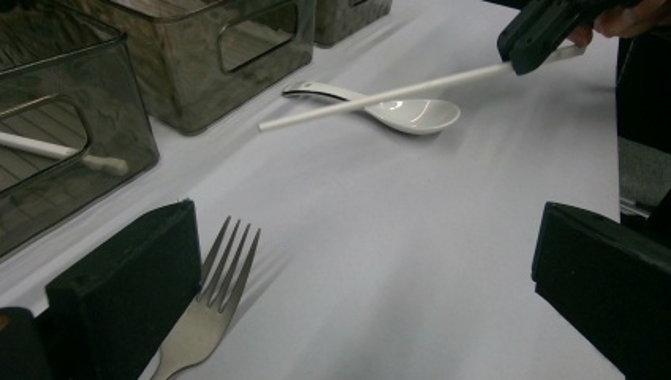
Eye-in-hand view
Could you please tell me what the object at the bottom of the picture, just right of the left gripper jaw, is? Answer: A metal fork
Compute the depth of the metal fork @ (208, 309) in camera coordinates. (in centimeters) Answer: ~15.1 centimetres
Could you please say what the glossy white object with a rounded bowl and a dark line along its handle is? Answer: It is a white spoon, in the style of a soup spoon.
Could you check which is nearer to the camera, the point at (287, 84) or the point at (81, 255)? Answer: the point at (81, 255)
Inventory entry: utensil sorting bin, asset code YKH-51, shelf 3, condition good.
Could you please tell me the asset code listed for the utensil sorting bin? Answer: The asset code listed for the utensil sorting bin is YKH-51.
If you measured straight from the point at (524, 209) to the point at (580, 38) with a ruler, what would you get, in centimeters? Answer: ~11.9 centimetres
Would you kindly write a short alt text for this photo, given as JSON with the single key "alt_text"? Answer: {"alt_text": "A white tabletop with utensils and clear, dark-tinted bins, seen between two black gripper jaws"}
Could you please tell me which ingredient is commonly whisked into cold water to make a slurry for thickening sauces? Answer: Cornstarch
